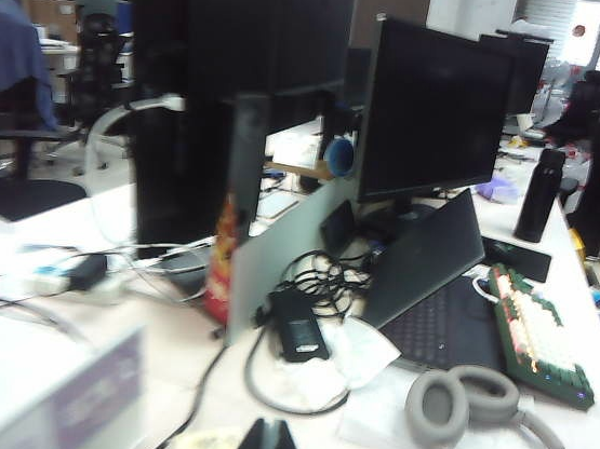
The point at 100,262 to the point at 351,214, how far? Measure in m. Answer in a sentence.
It comes to 0.61 metres.
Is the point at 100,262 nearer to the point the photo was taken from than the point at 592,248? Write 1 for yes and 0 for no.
1
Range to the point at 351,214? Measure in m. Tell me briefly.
1.21 metres from the camera.
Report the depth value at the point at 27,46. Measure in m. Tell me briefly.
Somewhere near 2.66 metres.
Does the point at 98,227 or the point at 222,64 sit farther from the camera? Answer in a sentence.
I'd go with the point at 98,227.
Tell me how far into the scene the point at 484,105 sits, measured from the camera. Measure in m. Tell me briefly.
Estimated at 1.30 metres.
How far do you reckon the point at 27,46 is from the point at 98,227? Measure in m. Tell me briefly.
About 2.07 metres, straight-line.
